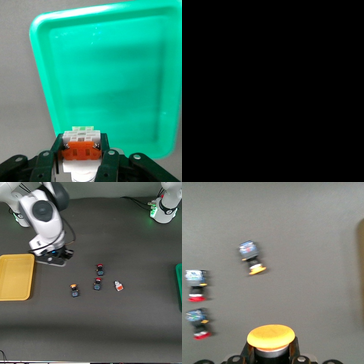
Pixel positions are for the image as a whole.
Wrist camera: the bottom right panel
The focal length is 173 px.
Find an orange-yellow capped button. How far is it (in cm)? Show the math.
Pixel: (270, 337)
Edge pixels: (247, 337), (294, 337)
Apparent span = 294 - 247 = 47 px
True span ≈ 4.0 cm
Distance from the camera = focal length * true span / apparent span = 173 * 4.0 / 47 = 14.7 cm
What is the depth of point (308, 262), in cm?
44.9
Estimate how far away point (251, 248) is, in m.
0.409
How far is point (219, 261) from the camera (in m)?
0.435
